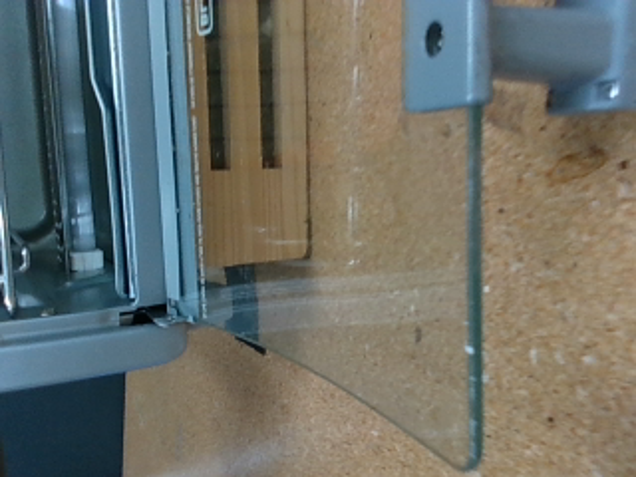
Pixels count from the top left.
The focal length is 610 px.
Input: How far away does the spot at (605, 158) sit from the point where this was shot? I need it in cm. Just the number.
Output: 15.7
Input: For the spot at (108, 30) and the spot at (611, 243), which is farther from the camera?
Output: spot at (108, 30)
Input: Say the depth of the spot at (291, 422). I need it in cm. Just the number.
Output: 33.7
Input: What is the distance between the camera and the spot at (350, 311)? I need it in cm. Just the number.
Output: 26.8
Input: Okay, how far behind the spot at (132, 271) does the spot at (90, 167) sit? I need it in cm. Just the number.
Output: 8.7
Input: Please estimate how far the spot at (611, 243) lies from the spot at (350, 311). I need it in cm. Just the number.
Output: 13.2
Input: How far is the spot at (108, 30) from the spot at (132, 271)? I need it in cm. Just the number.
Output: 10.0
